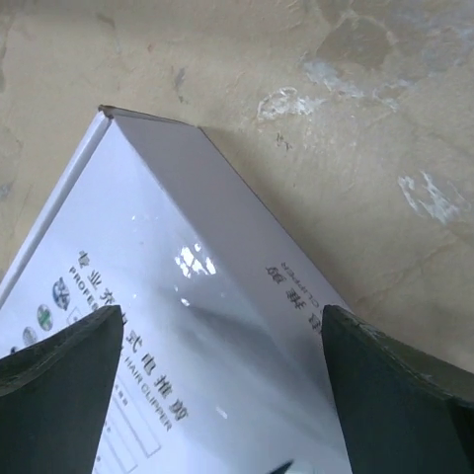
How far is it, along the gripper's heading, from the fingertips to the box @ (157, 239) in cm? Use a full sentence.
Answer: The remaining forward travel before the fingers are even with the box is 3.3 cm.
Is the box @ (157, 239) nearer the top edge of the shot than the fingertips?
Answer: Yes.
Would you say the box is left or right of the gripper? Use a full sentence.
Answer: Relative to my fingers, the box is on my left.
